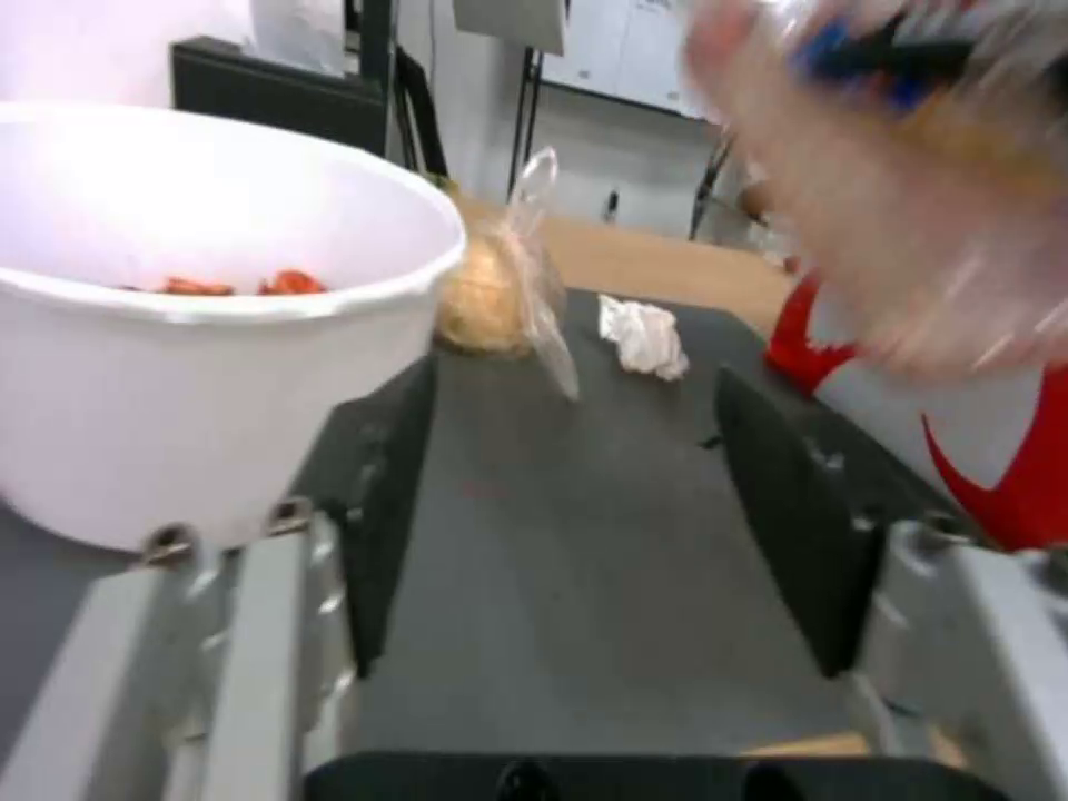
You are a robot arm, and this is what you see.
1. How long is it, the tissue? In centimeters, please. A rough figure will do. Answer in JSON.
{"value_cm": 6}
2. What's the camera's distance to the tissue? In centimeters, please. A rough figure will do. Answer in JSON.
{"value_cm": 42}
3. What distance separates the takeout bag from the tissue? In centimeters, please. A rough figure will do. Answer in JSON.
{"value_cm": 24}
